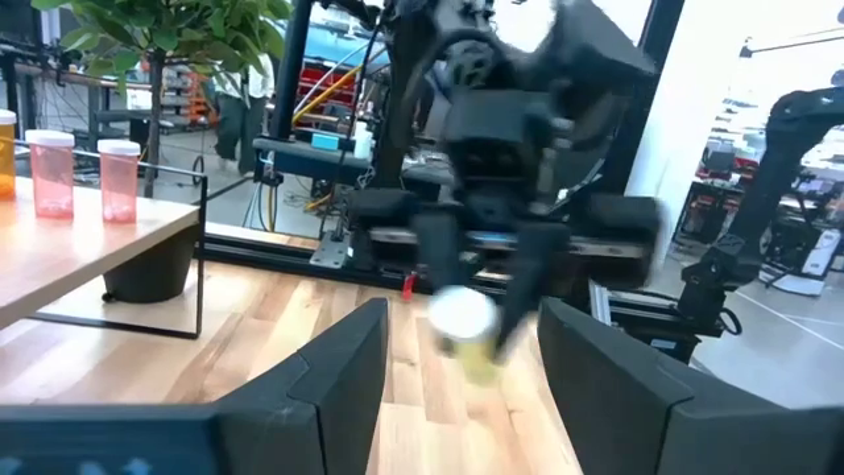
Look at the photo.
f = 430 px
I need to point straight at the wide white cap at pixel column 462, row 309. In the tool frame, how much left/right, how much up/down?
right 0.7 cm; down 4.5 cm
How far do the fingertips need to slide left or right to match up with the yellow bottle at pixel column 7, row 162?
left 34.9 cm
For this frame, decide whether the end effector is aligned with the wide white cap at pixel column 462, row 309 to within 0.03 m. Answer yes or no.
no
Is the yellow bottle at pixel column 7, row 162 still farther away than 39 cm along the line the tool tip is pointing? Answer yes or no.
no
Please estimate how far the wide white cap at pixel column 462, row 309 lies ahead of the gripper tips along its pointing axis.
8.5 cm
